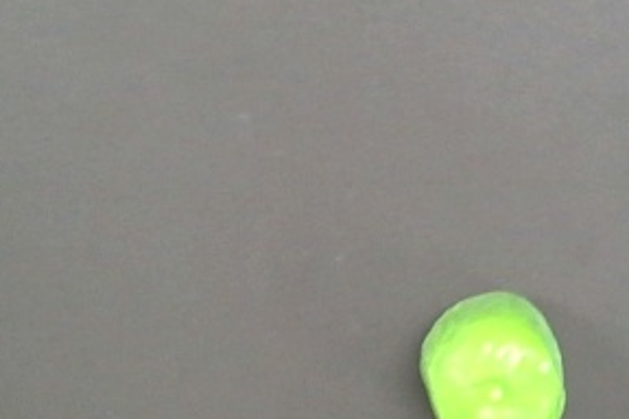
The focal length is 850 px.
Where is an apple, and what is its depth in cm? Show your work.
Position in the image: (496, 372)
Edges: (430, 398), (560, 354)
Apparent span = √((560 - 430)² + (398 - 354)²) = 137 px
Physical span ≈ 6.0 cm
Depth = focal length × physical span / apparent span = 850 × 6.0 / 137 = 37.2 cm
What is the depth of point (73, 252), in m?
0.437
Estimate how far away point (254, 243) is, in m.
0.429
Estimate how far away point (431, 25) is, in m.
0.409
